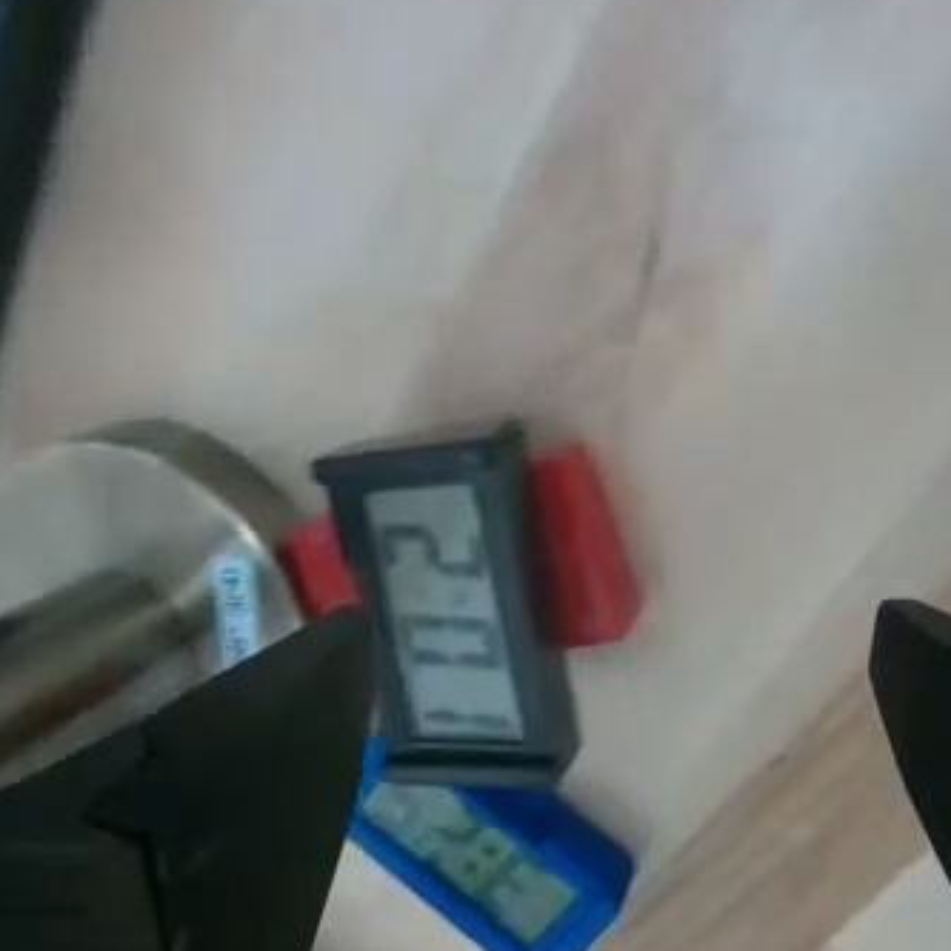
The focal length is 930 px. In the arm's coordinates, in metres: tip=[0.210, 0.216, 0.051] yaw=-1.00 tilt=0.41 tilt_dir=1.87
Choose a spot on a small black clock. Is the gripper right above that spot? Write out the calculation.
Small black clock: pixel (426, 489)
Where the gripper would land: (750, 505)
Error right in the picture ≈ -0.046 m
Error up in the picture ≈ 0.007 m
Picture right, in the arm's axes = (cos(yaw), sin(yaw)) = (cos(-1.00), sin(-1.00)) = (0.540, -0.841)
Picture up, in the arm's axes = (-sin(yaw), cos(yaw)) = (0.841, 0.540)
Move = error right * picture right + error up * picture up = -0.046 * (0.540, -0.841) + 0.007 * (0.841, 0.540) = (-0.019, 0.042) m
Goal = tip + move = (0.210, 0.216) + (-0.019, 0.042) = (0.191, 0.258) m
Length of the move = sqrt((-0.019)^2 + 0.042^2) = 0.046 m
Lined up (within 0.02 m)? 0.046 >= 0.02, so no
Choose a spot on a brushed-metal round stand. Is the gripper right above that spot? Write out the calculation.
Brushed-metal round stand: pixel (129, 518)
Where the gripper would land: (750, 505)
Error right in the picture ≈ -0.131 m
Error up in the picture ≈ -0.010 m
Picture right, in the arm's axes = (cos(yaw), sin(yaw)) = (cos(-1.00), sin(-1.00)) = (0.540, -0.841)
Picture up, in the arm's axes = (-sin(yaw), cos(yaw)) = (0.841, 0.540)
Move = error right * picture right + error up * picture up = -0.131 * (0.540, -0.841) + (-0.010) * (0.841, 0.540) = (-0.079, 0.105) m
Goal = tip + move = (0.210, 0.216) + (-0.079, 0.105) = (0.131, 0.321) m
Length of the move = sqrt((-0.079)^2 + 0.105^2) = 0.131 m
Lined up (within 0.02 m)? 0.131 >= 0.02, so no
